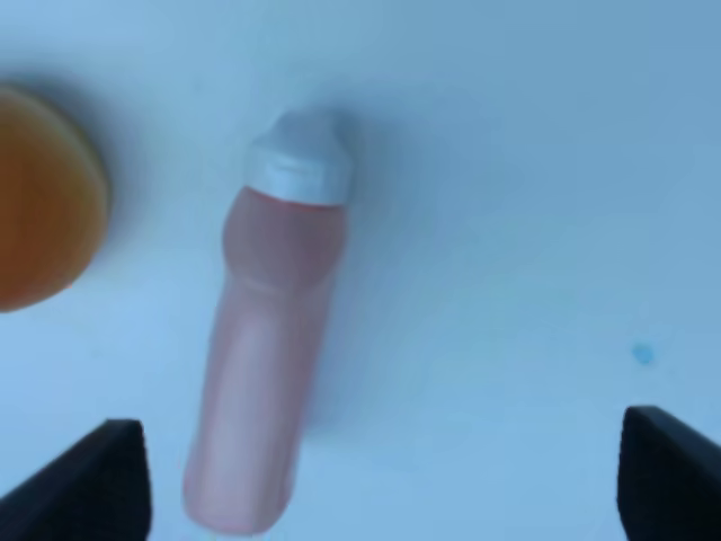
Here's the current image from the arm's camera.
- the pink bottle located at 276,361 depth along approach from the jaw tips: 0.052m.
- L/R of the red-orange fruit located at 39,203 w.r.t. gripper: Left.
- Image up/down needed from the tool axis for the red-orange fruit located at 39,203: Up.
